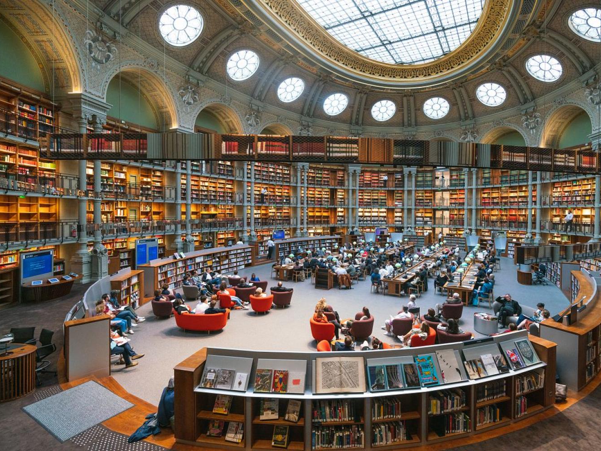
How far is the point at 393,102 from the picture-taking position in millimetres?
27724

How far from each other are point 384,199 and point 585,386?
1003 inches

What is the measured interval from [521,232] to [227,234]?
809 inches

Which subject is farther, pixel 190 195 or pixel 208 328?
pixel 190 195

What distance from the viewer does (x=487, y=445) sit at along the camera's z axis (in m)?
4.06

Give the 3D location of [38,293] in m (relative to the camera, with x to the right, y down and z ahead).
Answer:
(-8.37, 2.17, 10.66)

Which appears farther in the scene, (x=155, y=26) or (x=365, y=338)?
(x=155, y=26)

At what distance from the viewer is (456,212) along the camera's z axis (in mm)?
28211

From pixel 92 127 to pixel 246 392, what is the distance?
14411 millimetres

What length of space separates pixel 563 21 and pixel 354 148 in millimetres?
15327

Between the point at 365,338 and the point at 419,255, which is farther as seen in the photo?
the point at 419,255

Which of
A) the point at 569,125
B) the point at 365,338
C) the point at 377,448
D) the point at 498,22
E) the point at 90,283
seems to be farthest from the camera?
the point at 569,125

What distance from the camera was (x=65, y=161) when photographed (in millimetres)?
13471

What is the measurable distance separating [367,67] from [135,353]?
23464 mm

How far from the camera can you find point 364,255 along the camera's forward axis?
18.4 metres

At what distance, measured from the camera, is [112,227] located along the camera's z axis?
48.5 feet

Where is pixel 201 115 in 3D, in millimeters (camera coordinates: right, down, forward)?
(-6373, -7085, 21575)

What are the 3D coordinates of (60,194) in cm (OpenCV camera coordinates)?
(-913, -117, 1272)

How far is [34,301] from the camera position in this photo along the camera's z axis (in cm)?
1064

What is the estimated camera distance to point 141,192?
55.8 feet

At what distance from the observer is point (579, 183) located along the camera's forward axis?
794 inches

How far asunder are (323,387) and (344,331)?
141 inches

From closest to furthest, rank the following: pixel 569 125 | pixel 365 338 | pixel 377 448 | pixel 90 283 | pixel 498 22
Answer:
pixel 377 448 < pixel 365 338 < pixel 90 283 < pixel 498 22 < pixel 569 125
